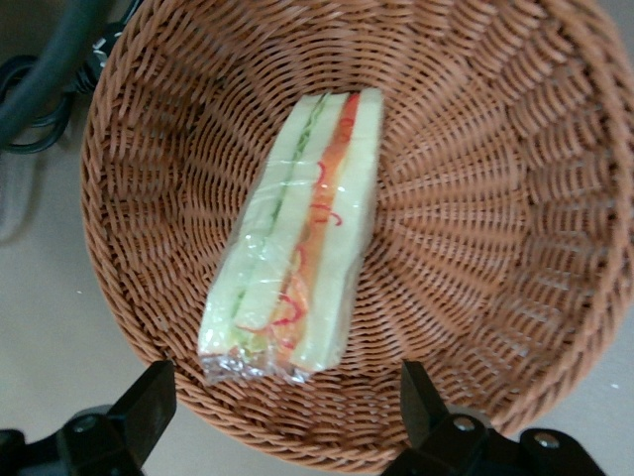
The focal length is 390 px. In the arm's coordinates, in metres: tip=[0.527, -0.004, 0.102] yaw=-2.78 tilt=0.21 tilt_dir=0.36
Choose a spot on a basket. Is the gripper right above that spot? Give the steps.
Basket: pixel (494, 248)
Spot straight below the gripper: (329, 300)
Error right in the picture ≈ 0.099 m
Error up in the picture ≈ 0.038 m
Picture right, in the arm's axes = (cos(yaw), sin(yaw)) = (cos(-2.78), sin(-2.78)) = (-0.935, -0.354)
Picture up, in the arm's axes = (-sin(yaw), cos(yaw)) = (0.354, -0.935)
Move = error right × picture right + error up × picture up = 0.099 × (-0.935, -0.354) + 0.038 × (0.354, -0.935) = (-0.079, -0.071) m
Goal = tip + move = (0.527, -0.004) + (-0.079, -0.071) = (0.448, -0.075) m
Distance to move = √((-0.079)² + (-0.071)²) = 0.106 m
Lined up (within 0.02 m)? 0.106 ≥ 0.02, so no
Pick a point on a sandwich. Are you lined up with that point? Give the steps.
Sandwich: pixel (297, 238)
Spot straight below the gripper: (329, 300)
Error right in the picture ≈ 0.004 m
Error up in the picture ≈ 0.055 m
Picture right, in the arm's axes = (cos(yaw), sin(yaw)) = (cos(-2.78), sin(-2.78)) = (-0.935, -0.354)
Picture up, in the arm's axes = (-sin(yaw), cos(yaw)) = (0.354, -0.935)
Move = error right × picture right + error up × picture up = 0.004 × (-0.935, -0.354) + 0.055 × (0.354, -0.935) = (0.016, -0.053) m
Goal = tip + move = (0.527, -0.004) + (0.016, -0.053) = (0.543, -0.057) m
Distance to move = √(0.016² + (-0.053)²) = 0.055 m
Lined up (within 0.02 m)? 0.055 ≥ 0.02, so no
